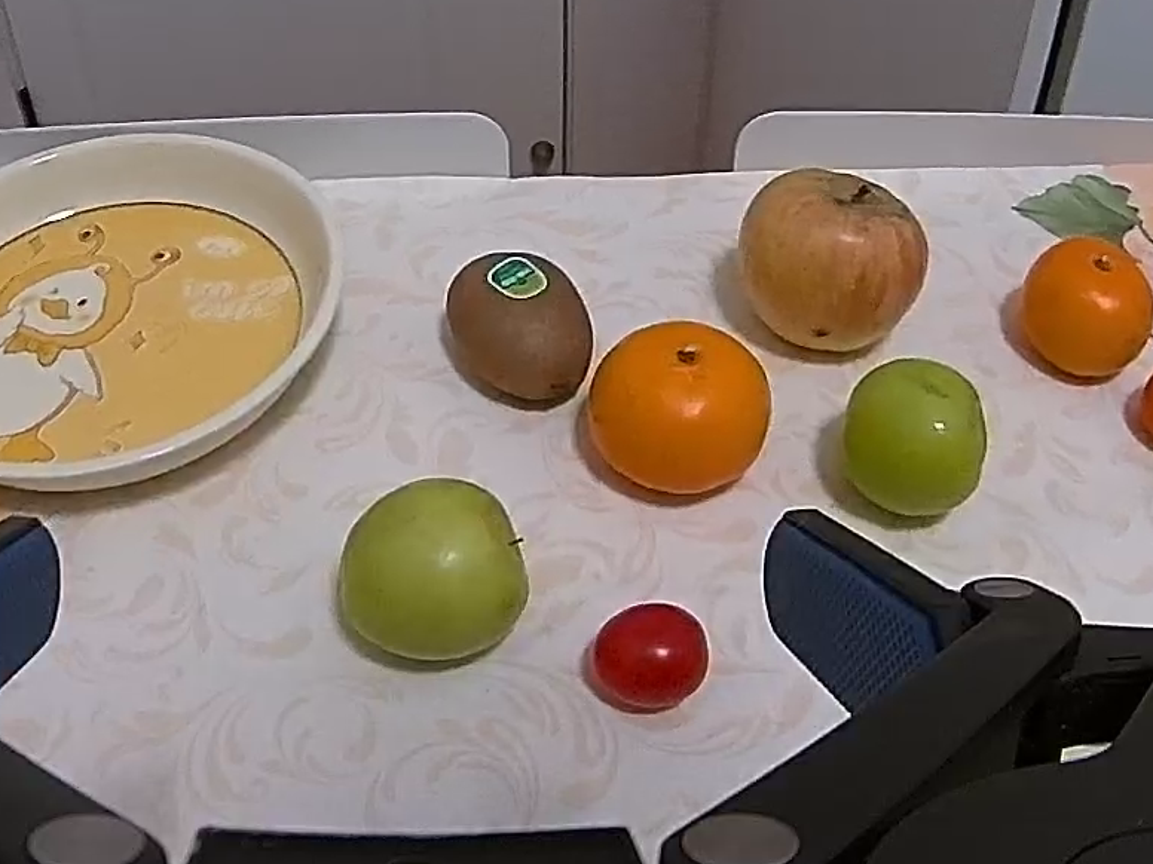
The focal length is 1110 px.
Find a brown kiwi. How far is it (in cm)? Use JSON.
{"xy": [516, 319], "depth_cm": 39.3}
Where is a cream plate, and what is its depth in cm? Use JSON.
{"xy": [103, 306], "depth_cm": 45.1}
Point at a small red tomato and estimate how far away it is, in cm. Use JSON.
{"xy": [648, 661], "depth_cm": 29.6}
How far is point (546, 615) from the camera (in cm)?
33.5
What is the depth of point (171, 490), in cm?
38.3
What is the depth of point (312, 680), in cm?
32.3
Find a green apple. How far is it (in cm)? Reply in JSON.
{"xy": [433, 581], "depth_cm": 30.3}
